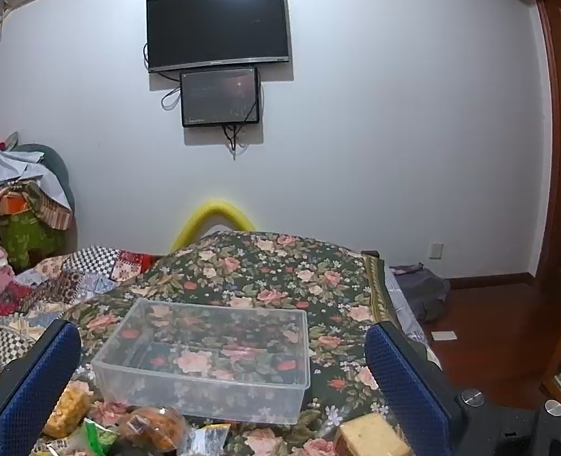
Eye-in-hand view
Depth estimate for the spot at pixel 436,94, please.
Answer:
1648 mm.
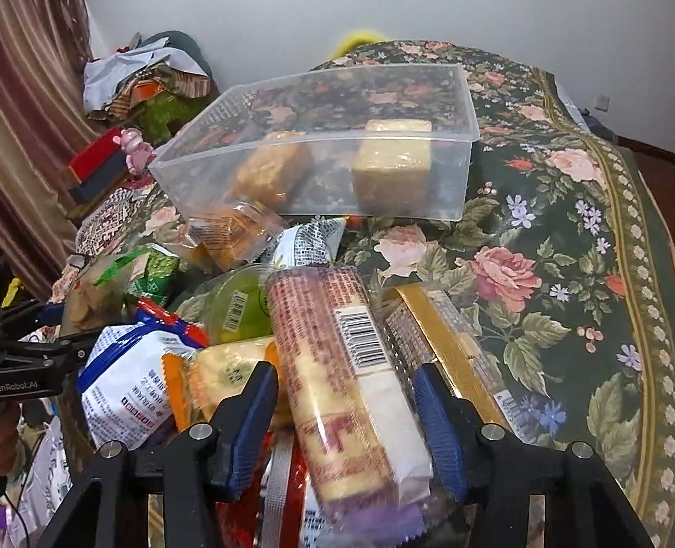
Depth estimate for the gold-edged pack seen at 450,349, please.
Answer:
122 mm.
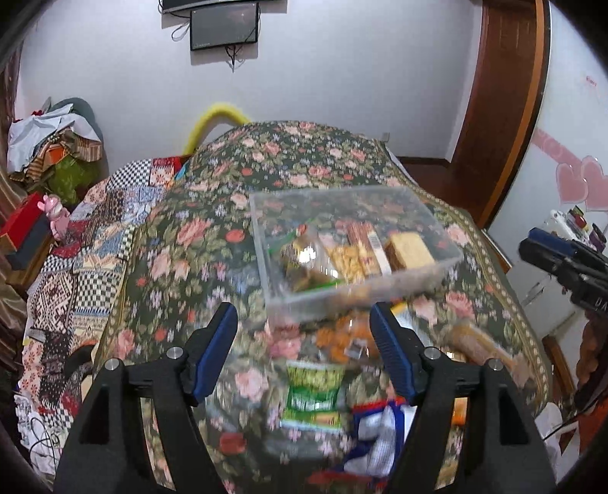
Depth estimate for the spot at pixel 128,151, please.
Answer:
1188 mm.
